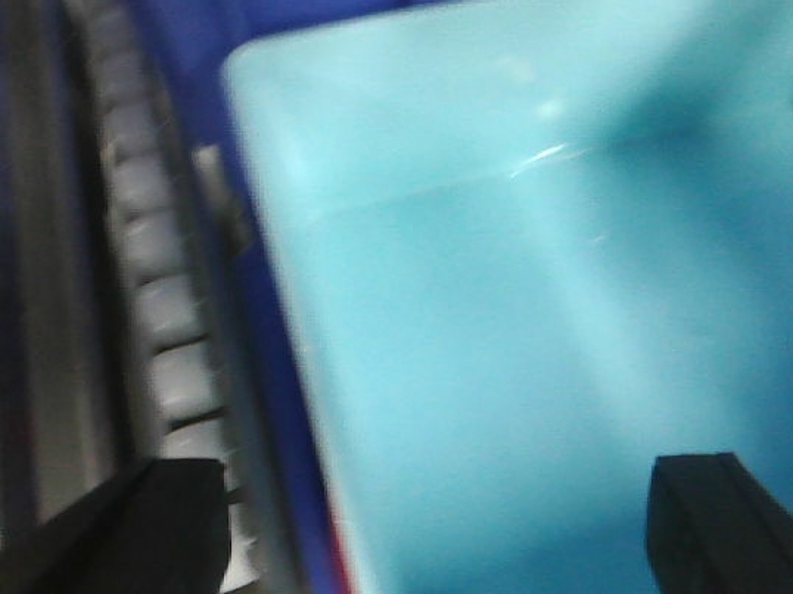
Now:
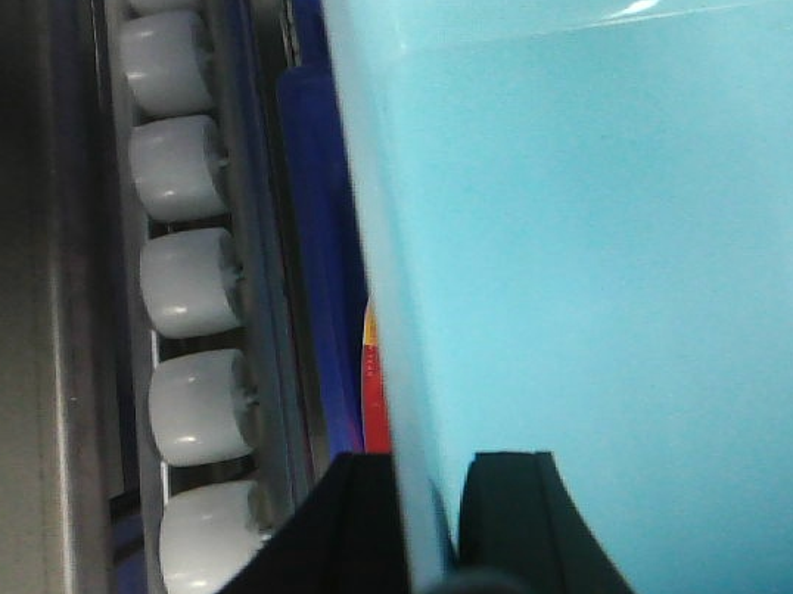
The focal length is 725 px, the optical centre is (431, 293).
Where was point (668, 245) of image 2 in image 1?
[498, 318]
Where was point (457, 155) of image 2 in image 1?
[362, 278]
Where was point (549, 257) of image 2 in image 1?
[425, 333]
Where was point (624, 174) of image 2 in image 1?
[466, 279]
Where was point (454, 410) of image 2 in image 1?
[373, 433]
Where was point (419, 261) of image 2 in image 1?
[343, 344]
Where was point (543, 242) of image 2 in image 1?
[420, 325]
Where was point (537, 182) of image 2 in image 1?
[413, 289]
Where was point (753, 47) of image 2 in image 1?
[536, 199]
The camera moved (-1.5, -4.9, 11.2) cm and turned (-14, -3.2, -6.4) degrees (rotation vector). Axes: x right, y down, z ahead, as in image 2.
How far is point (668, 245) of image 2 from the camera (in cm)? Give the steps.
Same point in image 1: (498, 318)
Lens distortion: small
Without the rotation = (498, 318) rotated by (14, 3.2, 6.4) degrees = (548, 148)
Disparity in x = 548 - 668 = -120 px
Pixels from centre = 548 - 431 = 117 px
Depth = (focal length * move right - pixels from centre * move ahead) / disparity = (725 * (-1.5) - 117 * 11.2) / (-120) = (-1087.5 - 1310.4) / (-120) = -2397.9 / (-120) = 20.0 cm
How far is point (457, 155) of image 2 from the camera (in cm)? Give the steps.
Same point in image 1: (362, 278)
Lens distortion: small
Without the rotation = (362, 278) rotated by (14, 3.2, 6.4) degrees = (413, 91)
Disparity in y = 91 - 155 = -64 px
Pixels from centre = 91 - 293 = -202 px
Depth = (focal length * move down - pixels from centre * move ahead) / disparity = (725 * (-4.9) - (-202) * 11.2) / (-64) = (-3552.5 - (-2262.4)) / (-64) = -1290.1 / (-64) = 20.2 cm
